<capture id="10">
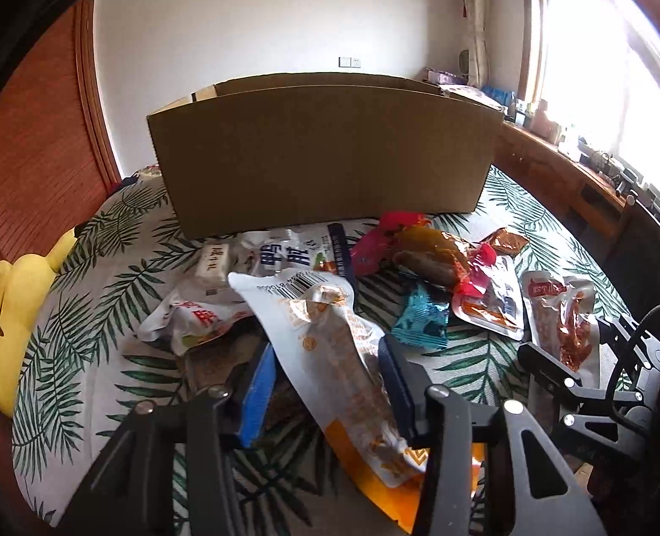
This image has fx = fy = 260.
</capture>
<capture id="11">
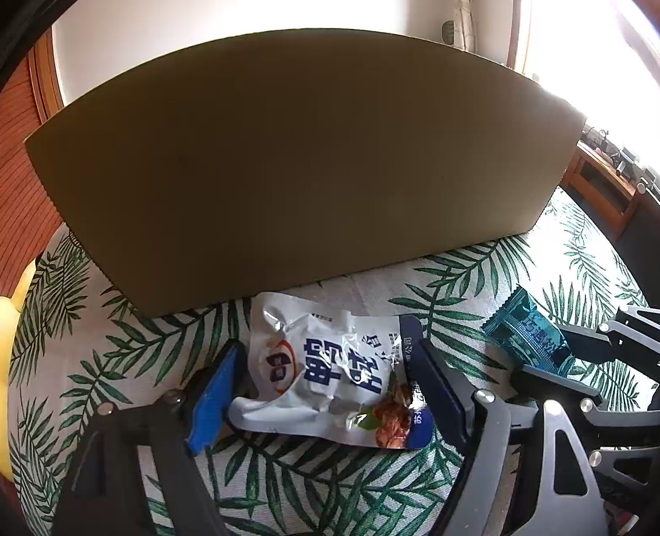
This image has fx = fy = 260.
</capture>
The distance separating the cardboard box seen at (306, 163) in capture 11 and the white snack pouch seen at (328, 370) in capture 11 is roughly 7.3 cm.
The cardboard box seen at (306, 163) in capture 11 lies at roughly 8.3 cm from the camera.
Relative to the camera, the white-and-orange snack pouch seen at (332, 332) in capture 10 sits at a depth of 11.5 cm.
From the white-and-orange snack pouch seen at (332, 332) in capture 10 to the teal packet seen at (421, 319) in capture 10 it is 5.9 cm.
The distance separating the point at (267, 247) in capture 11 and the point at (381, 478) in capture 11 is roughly 11.1 cm.
